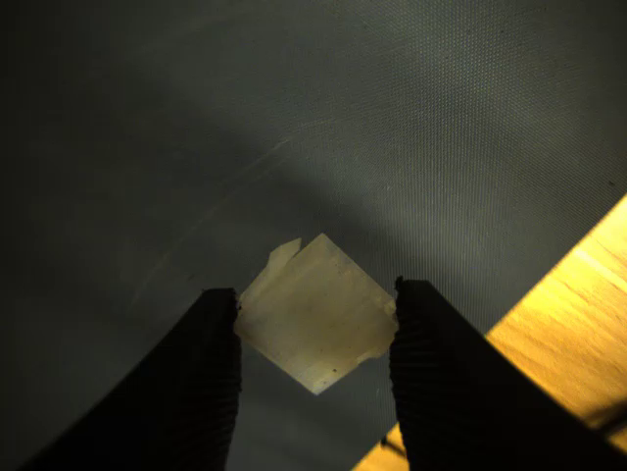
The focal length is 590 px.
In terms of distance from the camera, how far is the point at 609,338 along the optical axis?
0.582ft

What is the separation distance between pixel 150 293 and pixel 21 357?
0.050 m

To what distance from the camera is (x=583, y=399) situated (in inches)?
7.41

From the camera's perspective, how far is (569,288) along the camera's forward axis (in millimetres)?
172

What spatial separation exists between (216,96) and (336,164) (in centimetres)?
3.6

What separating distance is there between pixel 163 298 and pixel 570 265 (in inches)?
4.70

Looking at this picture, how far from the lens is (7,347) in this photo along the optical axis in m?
0.189

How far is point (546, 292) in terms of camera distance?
173 mm

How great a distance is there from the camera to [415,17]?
14.4cm

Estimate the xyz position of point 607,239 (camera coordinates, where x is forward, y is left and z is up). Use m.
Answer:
(0.165, -0.081, -0.001)

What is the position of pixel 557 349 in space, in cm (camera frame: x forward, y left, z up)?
(18.0, -7.3, -3.4)

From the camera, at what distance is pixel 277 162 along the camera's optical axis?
0.530ft

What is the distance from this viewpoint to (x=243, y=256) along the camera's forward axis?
17.4cm

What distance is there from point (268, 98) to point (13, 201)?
0.078 metres

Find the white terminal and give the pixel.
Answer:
(313, 314)
